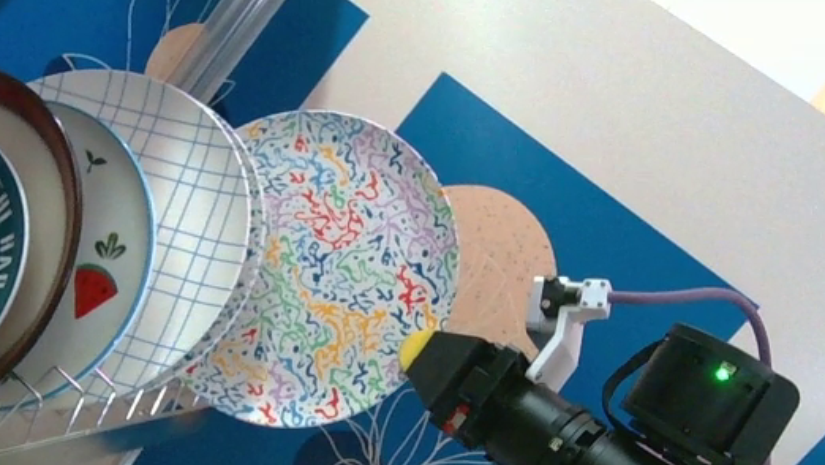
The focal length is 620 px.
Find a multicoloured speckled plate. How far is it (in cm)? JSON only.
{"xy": [361, 252], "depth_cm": 48.0}
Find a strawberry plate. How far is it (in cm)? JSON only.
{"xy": [101, 301], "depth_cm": 38.3}
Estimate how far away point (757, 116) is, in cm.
62.7
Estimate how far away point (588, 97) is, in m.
0.664
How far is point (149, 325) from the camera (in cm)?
41.4
